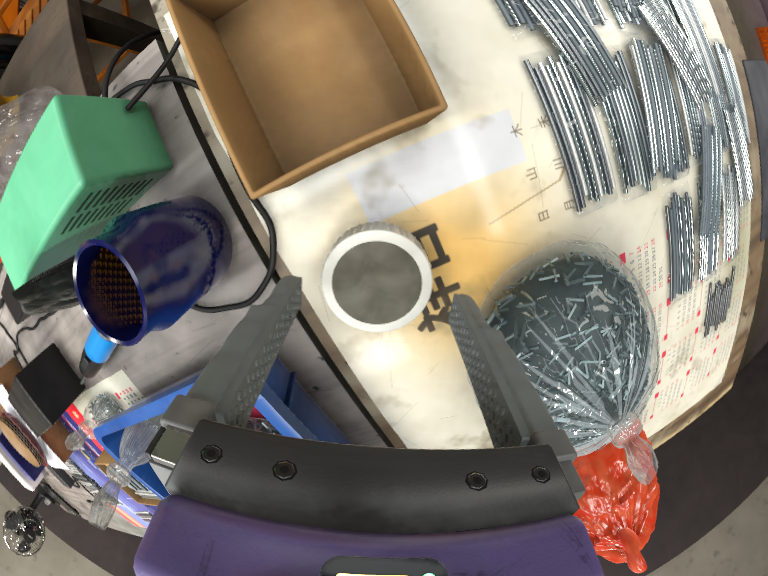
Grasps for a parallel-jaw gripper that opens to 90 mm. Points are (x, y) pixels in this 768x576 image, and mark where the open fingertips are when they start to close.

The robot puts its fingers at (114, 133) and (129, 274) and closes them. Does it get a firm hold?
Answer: No

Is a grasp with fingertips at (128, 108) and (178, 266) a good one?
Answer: No

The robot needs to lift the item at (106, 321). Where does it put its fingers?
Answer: [[110, 201], [179, 340]]

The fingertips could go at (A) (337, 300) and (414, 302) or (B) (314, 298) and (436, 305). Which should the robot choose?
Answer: B

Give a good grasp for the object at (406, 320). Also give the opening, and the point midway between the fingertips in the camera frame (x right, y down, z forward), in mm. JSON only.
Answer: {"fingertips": [[308, 271], [446, 275]], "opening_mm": 90, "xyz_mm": [-4, -9, 202]}

